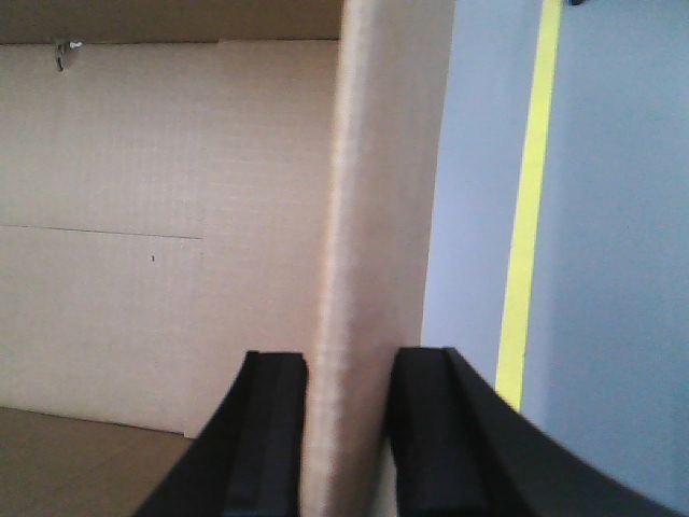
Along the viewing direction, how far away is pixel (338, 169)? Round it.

9 cm from the camera.

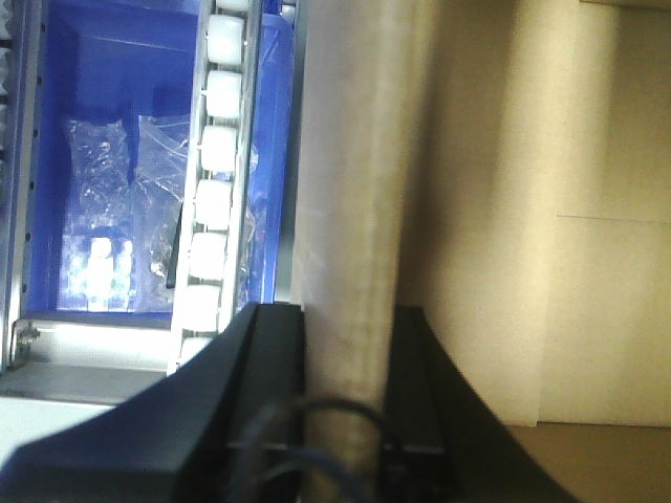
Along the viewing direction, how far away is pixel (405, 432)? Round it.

8 cm from the camera.

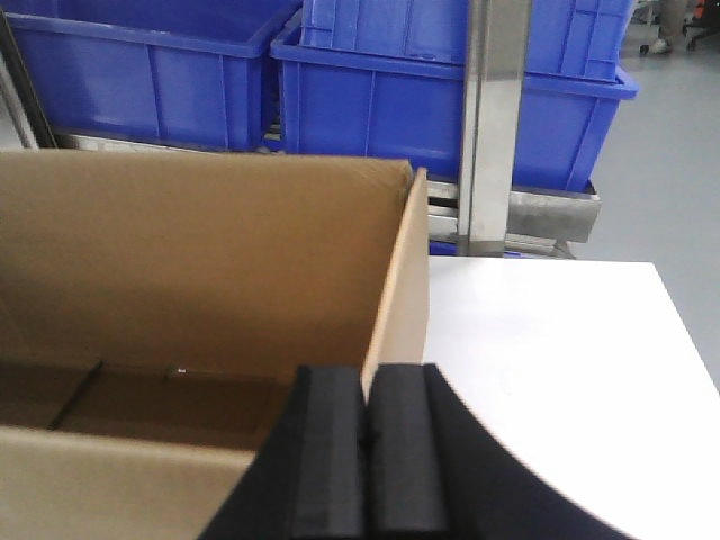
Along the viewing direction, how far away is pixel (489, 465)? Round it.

8 cm from the camera.

